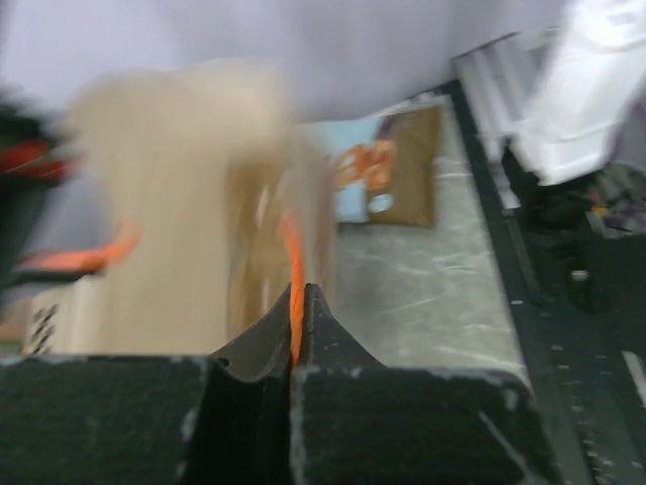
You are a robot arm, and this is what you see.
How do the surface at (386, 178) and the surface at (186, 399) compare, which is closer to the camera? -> the surface at (186, 399)
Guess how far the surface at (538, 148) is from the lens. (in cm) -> ~33.7 cm
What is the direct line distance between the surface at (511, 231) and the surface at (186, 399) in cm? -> ~52.3 cm
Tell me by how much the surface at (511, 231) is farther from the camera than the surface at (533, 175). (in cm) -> ~13.7 cm
